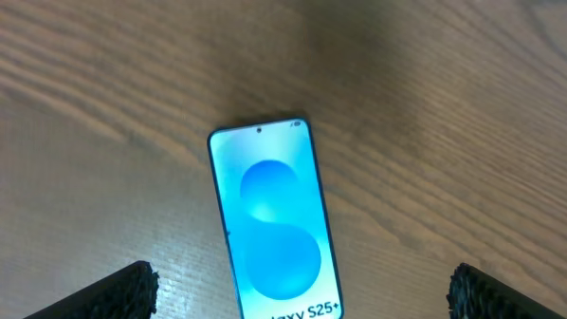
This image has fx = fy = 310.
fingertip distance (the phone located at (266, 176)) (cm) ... 14
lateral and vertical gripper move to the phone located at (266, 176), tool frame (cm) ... left by 3, down by 3
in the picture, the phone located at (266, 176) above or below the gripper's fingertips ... above
